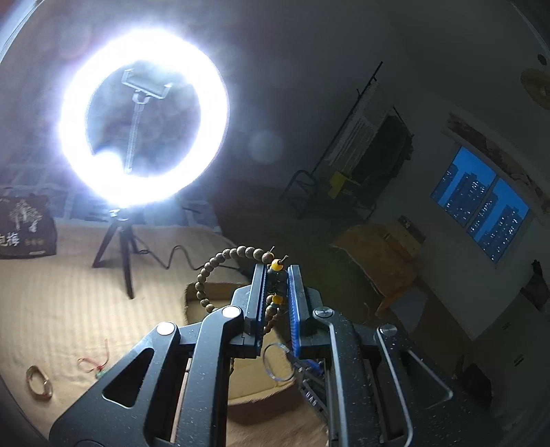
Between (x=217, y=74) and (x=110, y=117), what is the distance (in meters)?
0.16

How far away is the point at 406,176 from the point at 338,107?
5.073 ft

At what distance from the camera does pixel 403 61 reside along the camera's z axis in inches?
65.65

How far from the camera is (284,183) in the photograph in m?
2.22

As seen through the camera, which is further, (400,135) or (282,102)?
(400,135)

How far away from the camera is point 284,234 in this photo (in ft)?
5.20

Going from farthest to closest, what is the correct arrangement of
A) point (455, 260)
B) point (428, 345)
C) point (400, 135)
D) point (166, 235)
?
point (455, 260)
point (400, 135)
point (428, 345)
point (166, 235)

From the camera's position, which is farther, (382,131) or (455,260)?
(455,260)

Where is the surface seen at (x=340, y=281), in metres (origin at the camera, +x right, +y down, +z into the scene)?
(0.464, 0.462, 1.425)

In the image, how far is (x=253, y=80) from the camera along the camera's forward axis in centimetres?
134.9

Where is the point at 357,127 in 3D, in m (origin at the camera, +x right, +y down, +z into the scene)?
(0.747, -0.815, 1.715)

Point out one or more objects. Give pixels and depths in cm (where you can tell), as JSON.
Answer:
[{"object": "yellow bead", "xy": [276, 265], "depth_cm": 11.7}, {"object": "ring light", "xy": [143, 120]}]

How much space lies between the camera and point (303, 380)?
20.4cm

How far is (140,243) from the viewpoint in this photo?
477 millimetres

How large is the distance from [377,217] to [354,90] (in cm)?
187.7

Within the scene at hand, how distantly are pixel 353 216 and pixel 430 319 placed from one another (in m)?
1.79

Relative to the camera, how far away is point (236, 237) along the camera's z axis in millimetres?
1276

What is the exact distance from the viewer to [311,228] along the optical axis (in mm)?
1894
